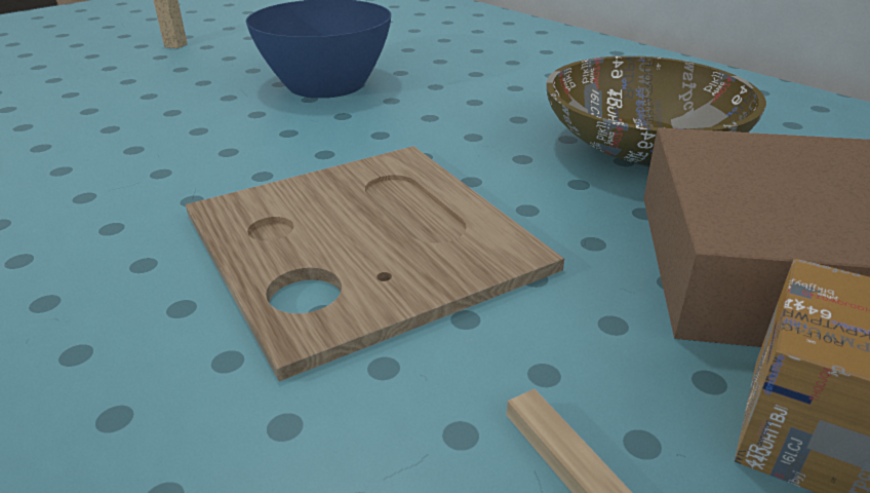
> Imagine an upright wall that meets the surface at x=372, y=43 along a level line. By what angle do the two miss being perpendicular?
72 deg.
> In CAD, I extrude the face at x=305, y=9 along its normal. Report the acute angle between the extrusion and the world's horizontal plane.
13 deg.
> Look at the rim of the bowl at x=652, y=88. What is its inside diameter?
15 cm.
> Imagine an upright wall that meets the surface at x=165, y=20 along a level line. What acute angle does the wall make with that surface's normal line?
89 deg.
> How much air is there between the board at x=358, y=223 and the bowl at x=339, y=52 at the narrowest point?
13 cm.
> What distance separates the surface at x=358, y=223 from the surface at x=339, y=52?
22 cm.
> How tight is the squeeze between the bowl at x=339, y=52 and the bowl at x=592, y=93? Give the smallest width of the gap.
16 cm.
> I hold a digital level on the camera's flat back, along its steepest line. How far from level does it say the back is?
56 deg.
